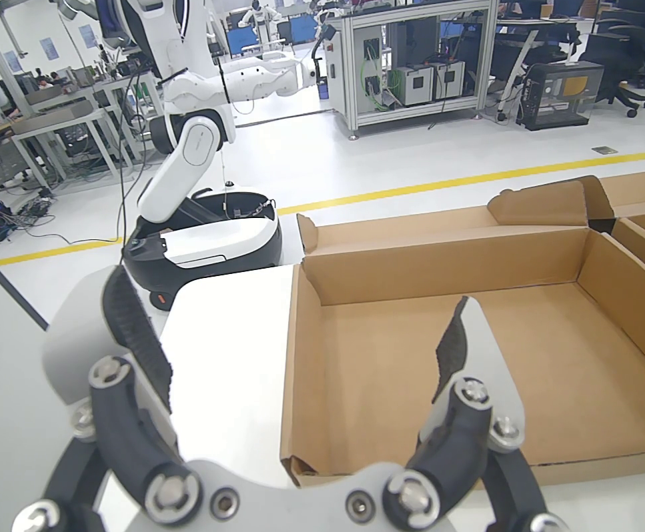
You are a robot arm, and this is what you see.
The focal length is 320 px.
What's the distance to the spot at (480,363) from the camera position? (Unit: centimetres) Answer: The spot at (480,363) sits 9.5 centimetres from the camera.
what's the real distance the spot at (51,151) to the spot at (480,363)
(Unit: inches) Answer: From the spot at (51,151) to the spot at (480,363) it is 175.3 inches.
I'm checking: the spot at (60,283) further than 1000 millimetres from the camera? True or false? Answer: True
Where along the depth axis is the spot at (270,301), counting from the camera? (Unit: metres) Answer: The camera is separated from the spot at (270,301) by 0.415 metres.
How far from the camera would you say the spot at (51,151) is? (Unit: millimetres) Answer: The spot at (51,151) is at a depth of 3135 millimetres.
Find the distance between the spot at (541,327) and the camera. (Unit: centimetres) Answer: Measured from the camera, the spot at (541,327) is 33.2 centimetres away.
